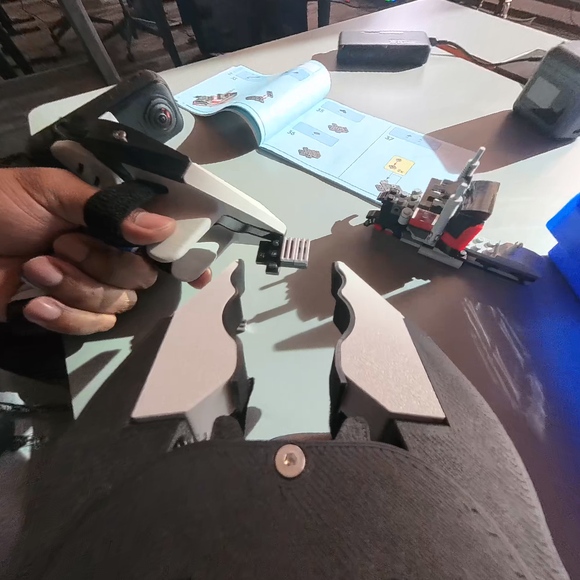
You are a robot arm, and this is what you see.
Judging from the image, how far is the black box at column 382, row 48 from point column 117, row 61 (cm)?

Roughly 315.1 cm.

Judging from the image, how far is the open instruction booklet at column 302, row 123 from the white table at column 316, row 361 (cm)?

Roughly 27.9 cm.

Judging from the image, how far is point column 209, row 254 from point column 151, row 375 (cm)?

Roughly 11.4 cm.

Judging from the image, how far is point column 29, row 436 from point column 202, row 146 (cm)?

Roughly 29.5 cm.

Judging from the image, how far is point column 370, row 265 from point column 37, row 324 (cm)?

Roughly 21.8 cm.

